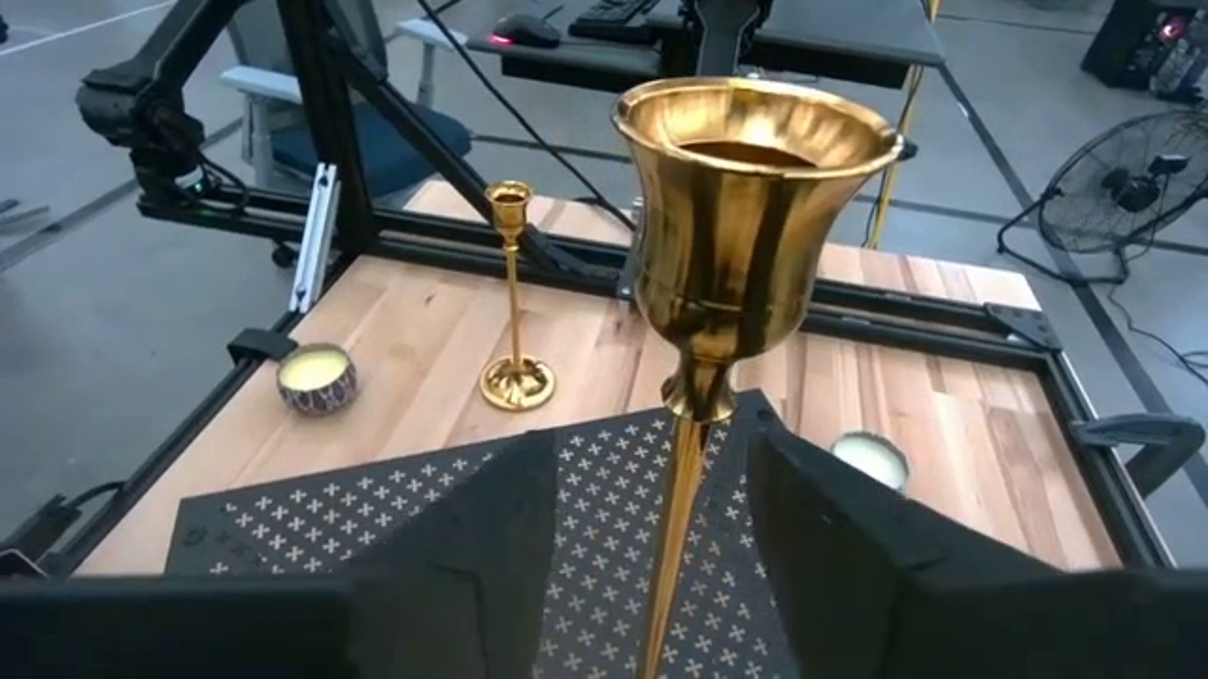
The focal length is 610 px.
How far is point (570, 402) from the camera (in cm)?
54.2
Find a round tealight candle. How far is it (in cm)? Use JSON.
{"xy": [312, 368], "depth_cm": 51.3}
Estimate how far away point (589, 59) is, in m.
1.033
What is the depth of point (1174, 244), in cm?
244.2
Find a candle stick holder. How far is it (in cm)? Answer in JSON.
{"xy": [518, 383], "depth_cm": 54.5}
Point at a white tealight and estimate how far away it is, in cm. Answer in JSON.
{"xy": [865, 451], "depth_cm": 47.6}
